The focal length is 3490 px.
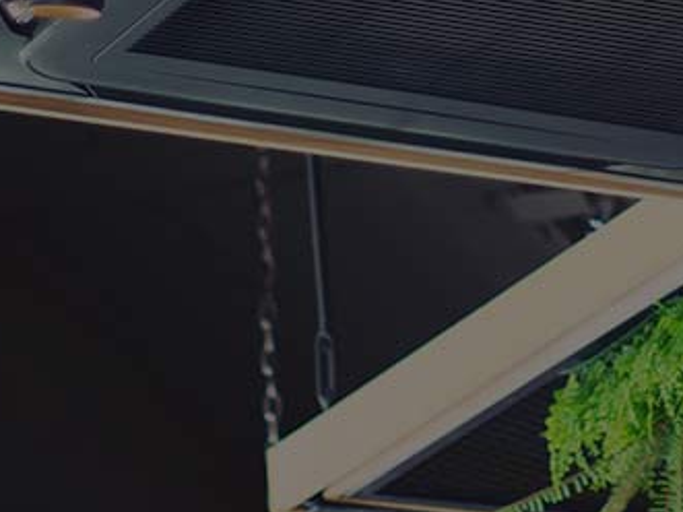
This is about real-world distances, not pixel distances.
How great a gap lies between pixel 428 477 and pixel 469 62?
1.62 metres

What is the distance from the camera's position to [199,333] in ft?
23.9

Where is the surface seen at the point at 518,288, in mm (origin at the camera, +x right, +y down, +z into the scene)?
(210, 38, 4128)

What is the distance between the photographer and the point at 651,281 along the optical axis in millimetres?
3862

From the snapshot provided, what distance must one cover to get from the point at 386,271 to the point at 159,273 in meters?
0.48

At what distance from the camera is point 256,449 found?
306 inches

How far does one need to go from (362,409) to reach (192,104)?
4.92 ft

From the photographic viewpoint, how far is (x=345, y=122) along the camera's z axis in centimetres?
288

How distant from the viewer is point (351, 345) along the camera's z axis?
7547 millimetres

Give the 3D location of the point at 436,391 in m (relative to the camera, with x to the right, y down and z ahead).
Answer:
(0.11, 0.16, 4.20)

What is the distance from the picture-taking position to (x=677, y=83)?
2913 millimetres

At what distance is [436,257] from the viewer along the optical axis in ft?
23.1

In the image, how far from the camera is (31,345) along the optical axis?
6840 mm

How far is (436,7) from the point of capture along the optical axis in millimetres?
2714

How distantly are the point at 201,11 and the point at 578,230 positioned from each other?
418cm

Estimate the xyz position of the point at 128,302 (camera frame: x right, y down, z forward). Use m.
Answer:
(-0.43, 0.09, 7.12)

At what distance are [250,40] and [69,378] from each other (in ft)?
14.0
